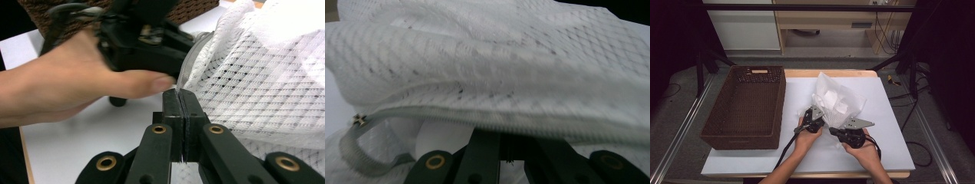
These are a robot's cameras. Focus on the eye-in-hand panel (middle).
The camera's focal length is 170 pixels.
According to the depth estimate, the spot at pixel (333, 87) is 18 cm from the camera.
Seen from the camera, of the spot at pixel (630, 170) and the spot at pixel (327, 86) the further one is the spot at pixel (327, 86).
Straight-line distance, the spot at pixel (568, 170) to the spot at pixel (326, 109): 22 cm.
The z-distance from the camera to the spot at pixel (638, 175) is 5 cm.
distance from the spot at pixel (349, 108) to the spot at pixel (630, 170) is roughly 22 cm
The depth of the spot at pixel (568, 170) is 5 cm.
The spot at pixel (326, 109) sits 16 cm from the camera.
